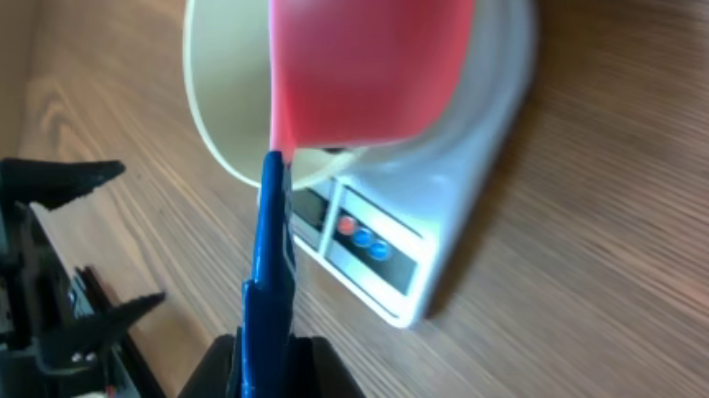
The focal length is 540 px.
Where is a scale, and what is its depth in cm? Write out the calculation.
Pixel: (382, 217)
Edge pixels: (340, 279), (534, 11)
Span in pixels = √((534 - 340)² + (279 - 11)²) = 331 px
Real span ≈ 18.6 cm
Depth = focal length · real span / span in pixels = 540 · 18.6 / 331 = 30.3 cm
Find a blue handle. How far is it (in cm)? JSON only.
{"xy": [272, 283], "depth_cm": 7.9}
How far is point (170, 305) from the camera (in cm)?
54.3
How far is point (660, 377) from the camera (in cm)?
22.1
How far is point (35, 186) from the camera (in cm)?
35.4
